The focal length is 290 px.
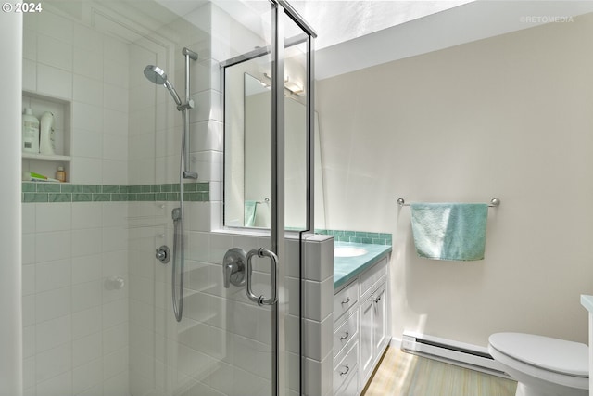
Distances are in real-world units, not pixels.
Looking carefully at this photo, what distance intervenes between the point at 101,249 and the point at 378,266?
1627mm

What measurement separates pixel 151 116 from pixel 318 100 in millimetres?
1906

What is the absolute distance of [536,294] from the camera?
1752mm

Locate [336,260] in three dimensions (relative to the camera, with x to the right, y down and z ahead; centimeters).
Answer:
(23, 36, 170)

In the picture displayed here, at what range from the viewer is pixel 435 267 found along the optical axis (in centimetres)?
203

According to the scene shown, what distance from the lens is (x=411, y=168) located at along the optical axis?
2.09 metres

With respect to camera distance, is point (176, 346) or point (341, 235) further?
point (341, 235)

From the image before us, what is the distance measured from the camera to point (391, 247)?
2154 millimetres

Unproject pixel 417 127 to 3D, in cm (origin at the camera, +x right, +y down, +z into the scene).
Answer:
(86, -50, 208)

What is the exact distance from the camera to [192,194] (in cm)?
88

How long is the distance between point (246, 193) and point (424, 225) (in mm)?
1368

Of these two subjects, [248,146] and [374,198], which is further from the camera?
[374,198]

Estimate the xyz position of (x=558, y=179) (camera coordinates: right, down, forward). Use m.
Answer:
(1.52, -0.11, 1.69)

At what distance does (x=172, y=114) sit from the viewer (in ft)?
2.70

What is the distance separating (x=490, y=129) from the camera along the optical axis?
6.11ft

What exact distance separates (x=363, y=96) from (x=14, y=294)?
2258mm

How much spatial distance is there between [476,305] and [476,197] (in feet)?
2.34

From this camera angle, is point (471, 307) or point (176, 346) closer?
point (176, 346)

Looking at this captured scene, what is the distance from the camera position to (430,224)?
1.93 metres

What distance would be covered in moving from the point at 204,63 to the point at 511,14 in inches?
73.3

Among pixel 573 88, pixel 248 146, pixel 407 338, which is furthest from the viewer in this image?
pixel 407 338

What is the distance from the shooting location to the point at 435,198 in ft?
6.59

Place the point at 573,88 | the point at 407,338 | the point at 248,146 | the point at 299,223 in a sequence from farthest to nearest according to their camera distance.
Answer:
1. the point at 407,338
2. the point at 573,88
3. the point at 299,223
4. the point at 248,146
